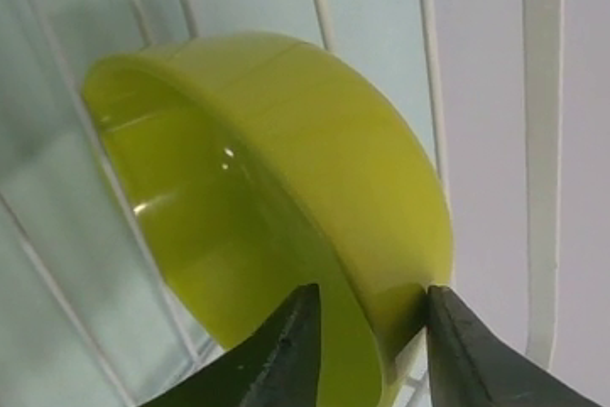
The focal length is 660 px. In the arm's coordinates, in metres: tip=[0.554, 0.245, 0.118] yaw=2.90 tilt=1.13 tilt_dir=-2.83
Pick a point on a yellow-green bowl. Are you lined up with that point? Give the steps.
Yellow-green bowl: at (276, 154)
Spot straight below the gripper: (85, 215)
Gap right in the picture ≈ -0.021 m, ignoring height (the point only appears right of the landing spot because of the viewpoint)
Gap up in the picture ≈ 0.036 m
Picture right, in the arm's axes = (cos(yaw), sin(yaw)) = (cos(2.90), sin(2.90)) = (-0.971, 0.239)
Picture up, in the arm's axes = (-sin(yaw), cos(yaw)) = (-0.239, -0.971)
Move = gap right × picture right + gap up × picture up = -0.021 × (-0.971, 0.239) + 0.036 × (-0.239, -0.971) = (0.012, -0.040) m
New position = tip + move = (0.554, 0.245) + (0.012, -0.040) = (0.566, 0.205) m
Length of the move = √(0.012² + (-0.040)²) = 0.042 m
Lined up (within 0.02 m)? 0.042 ≥ 0.02, so no
